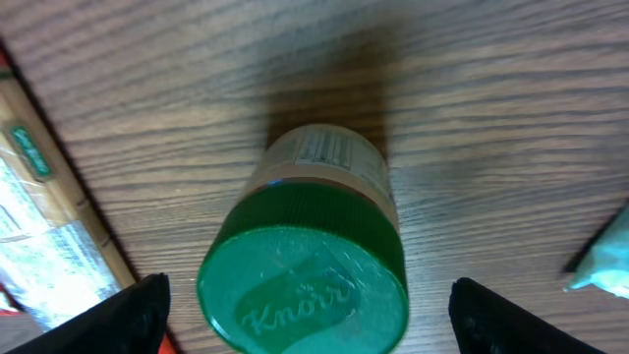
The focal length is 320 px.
<question>Q: how far are the fingertips from the green-lidded jar at (x=302, y=291), in millimetres? Roughly is fine.</question>
<answer>Around 4 millimetres</answer>
